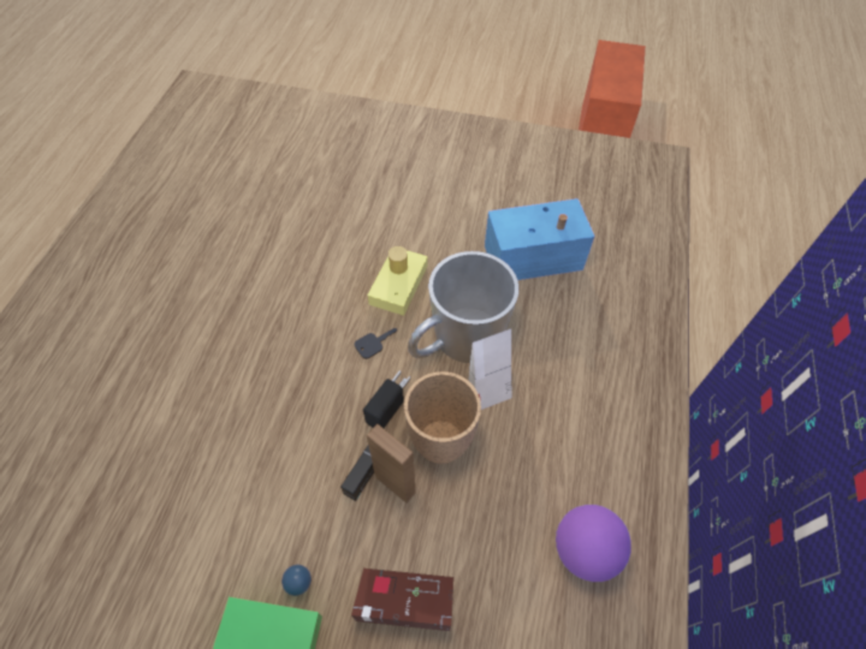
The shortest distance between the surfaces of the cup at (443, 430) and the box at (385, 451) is 2.3 cm.
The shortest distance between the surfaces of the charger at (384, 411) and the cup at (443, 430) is 2.6 cm.
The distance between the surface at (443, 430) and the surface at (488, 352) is 10.3 cm.
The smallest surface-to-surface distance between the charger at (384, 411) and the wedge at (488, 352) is 6.3 cm.
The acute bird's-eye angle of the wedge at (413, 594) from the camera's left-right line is 5°.
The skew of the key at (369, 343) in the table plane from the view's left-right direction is 35°.
